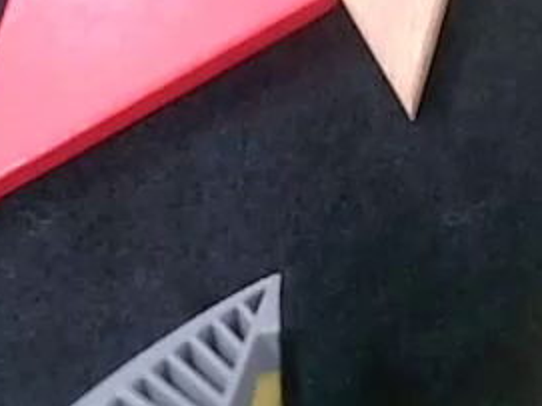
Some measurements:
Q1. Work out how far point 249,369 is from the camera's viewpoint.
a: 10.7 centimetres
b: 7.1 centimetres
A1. a

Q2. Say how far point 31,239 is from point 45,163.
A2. 1.2 centimetres

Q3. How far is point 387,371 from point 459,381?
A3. 1.1 centimetres

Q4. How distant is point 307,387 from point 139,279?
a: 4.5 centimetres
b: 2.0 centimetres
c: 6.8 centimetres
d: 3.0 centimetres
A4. d

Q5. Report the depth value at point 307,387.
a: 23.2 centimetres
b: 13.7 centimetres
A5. b

